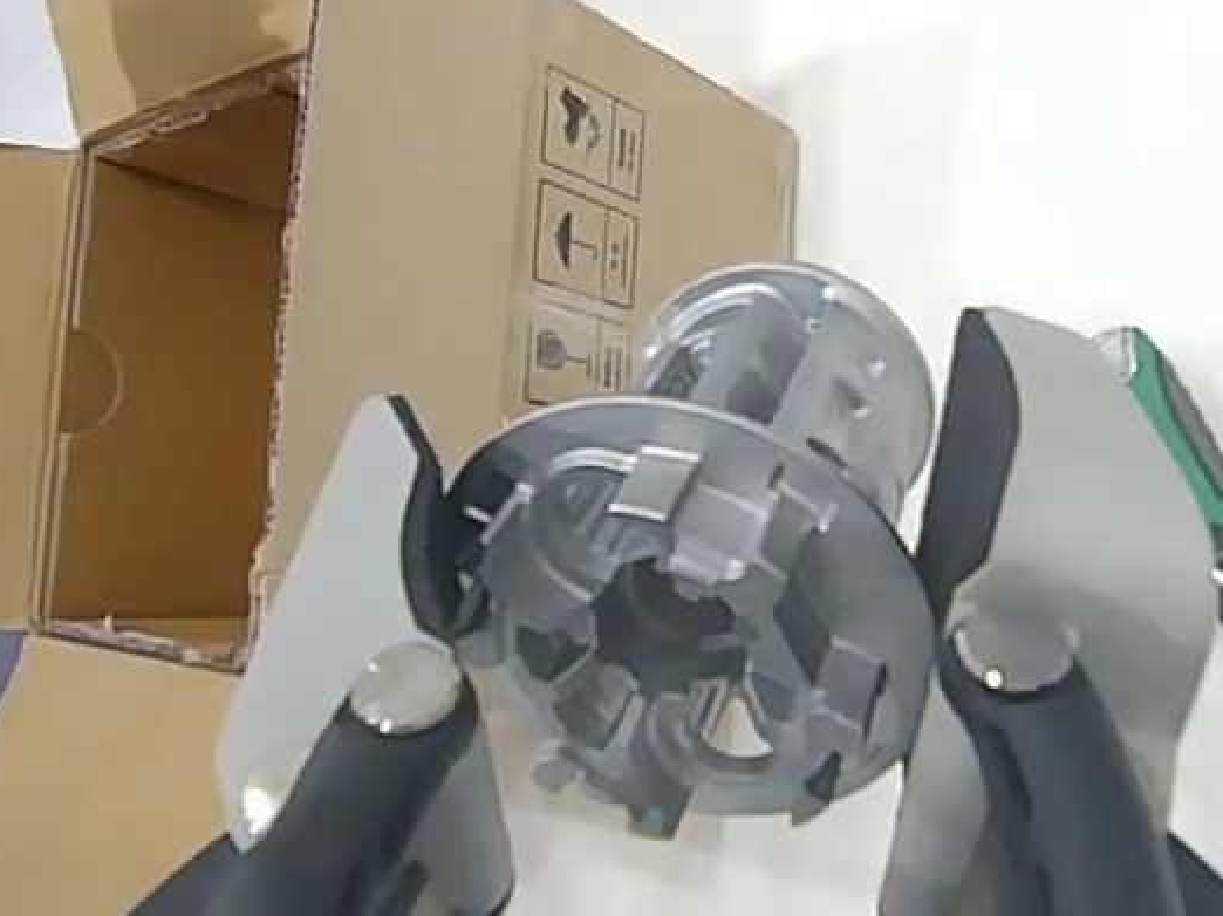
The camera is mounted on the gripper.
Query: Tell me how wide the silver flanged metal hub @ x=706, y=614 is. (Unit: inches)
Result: Approximately 1.7in.
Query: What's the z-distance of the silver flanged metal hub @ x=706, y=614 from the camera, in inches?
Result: Approximately 4.4in.
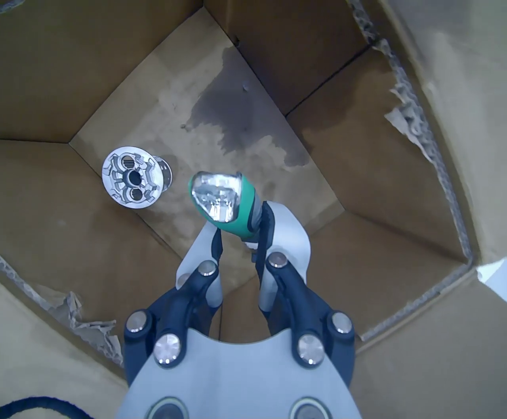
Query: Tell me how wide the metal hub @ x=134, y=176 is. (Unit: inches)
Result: Approximately 2.3in.
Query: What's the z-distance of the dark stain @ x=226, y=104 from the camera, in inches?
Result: Approximately 8.6in.
